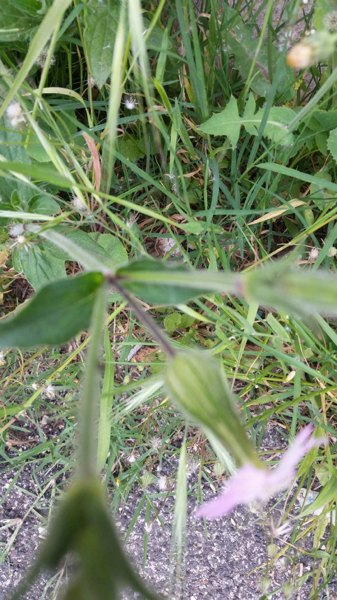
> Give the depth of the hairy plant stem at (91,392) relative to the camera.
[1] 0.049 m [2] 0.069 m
[2] 0.069 m
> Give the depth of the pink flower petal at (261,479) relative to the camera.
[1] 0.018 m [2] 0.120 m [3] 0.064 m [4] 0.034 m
[3] 0.064 m
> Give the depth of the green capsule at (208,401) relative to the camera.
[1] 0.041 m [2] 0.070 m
[2] 0.070 m
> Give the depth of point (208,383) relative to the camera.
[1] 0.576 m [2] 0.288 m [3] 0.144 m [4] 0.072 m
[4] 0.072 m
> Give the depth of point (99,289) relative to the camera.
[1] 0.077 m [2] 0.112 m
[1] 0.077 m
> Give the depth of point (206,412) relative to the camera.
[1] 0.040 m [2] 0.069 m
[2] 0.069 m
